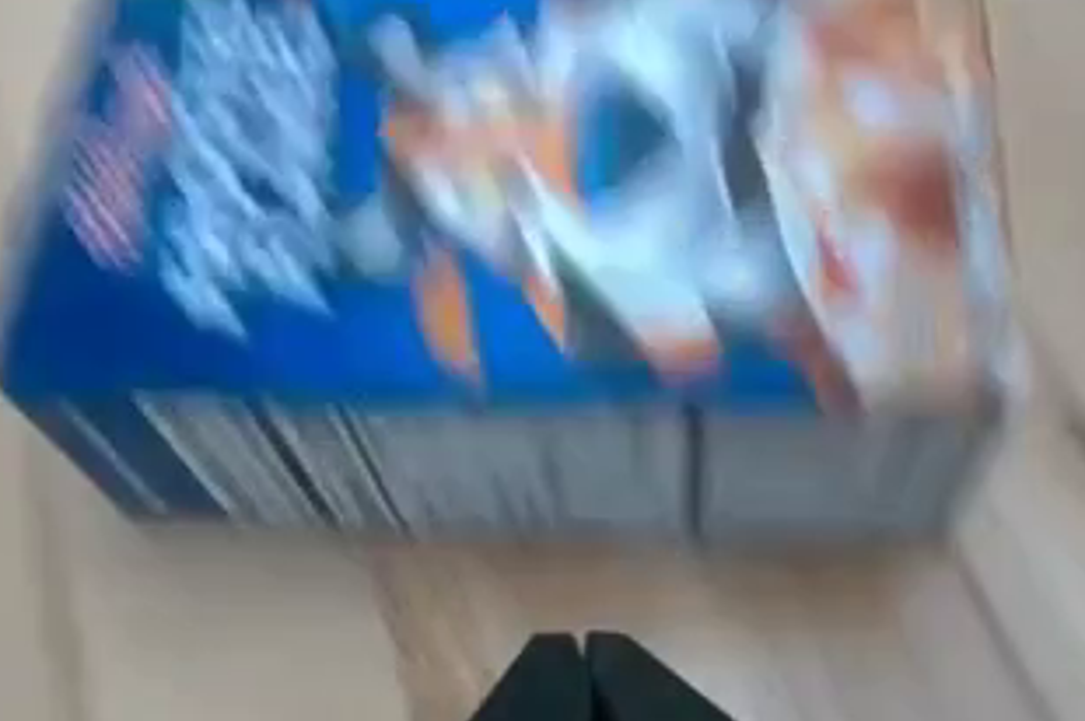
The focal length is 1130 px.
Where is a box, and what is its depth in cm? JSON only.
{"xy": [509, 236], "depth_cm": 13.2}
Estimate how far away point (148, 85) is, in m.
0.151
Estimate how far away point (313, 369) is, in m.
0.129
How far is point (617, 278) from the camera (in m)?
0.128
